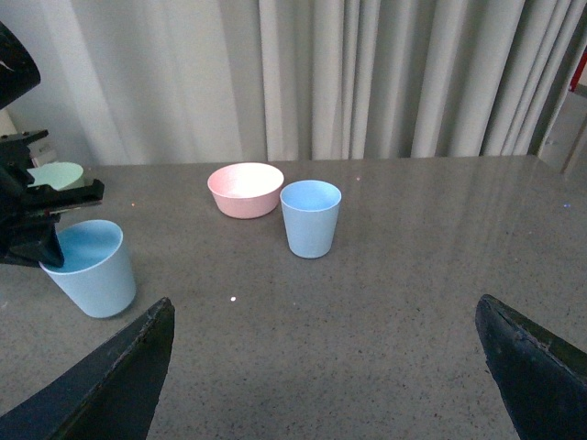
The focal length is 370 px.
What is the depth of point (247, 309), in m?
0.409
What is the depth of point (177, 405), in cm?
31.6
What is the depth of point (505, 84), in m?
0.667
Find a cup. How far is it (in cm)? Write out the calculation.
Pixel: (310, 202)
Edges: (310, 180), (310, 258)
Size in the image = 258 − 180 = 78 px
True size ≈ 10.5 cm
Distance = focal length × true size ÷ size in the image = 370 × 10.5 ÷ 78 = 49.8 cm
